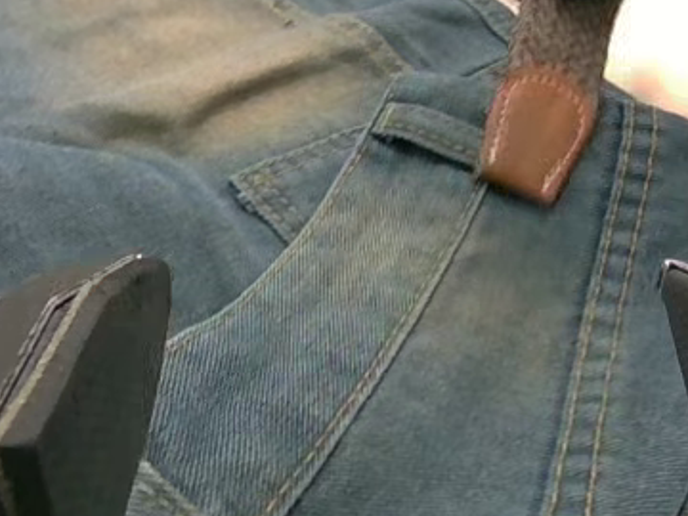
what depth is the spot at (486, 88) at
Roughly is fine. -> 287mm
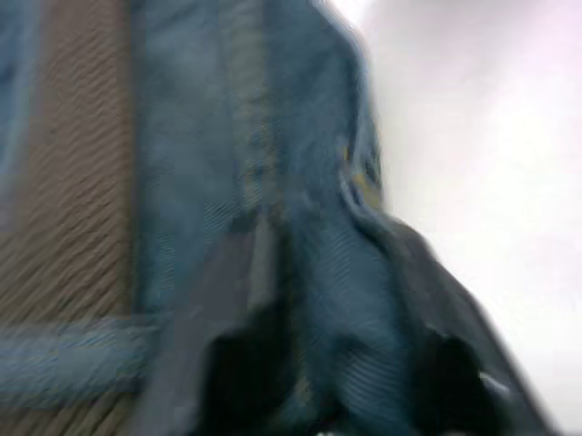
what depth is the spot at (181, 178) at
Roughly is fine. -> 111mm
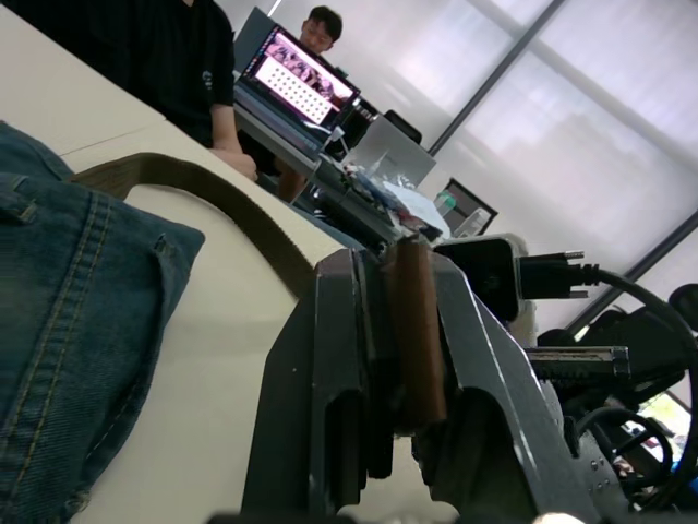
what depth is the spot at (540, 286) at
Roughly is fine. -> 204mm
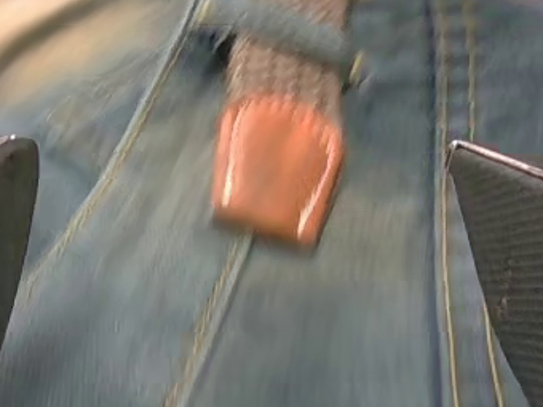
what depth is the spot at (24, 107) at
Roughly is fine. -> 196mm
